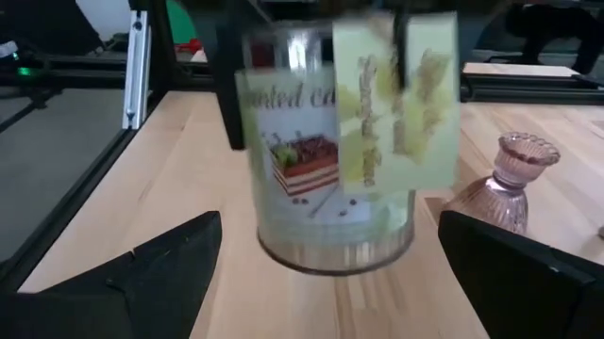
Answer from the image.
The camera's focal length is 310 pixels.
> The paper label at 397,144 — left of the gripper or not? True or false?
False
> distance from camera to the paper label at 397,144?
9.6 cm
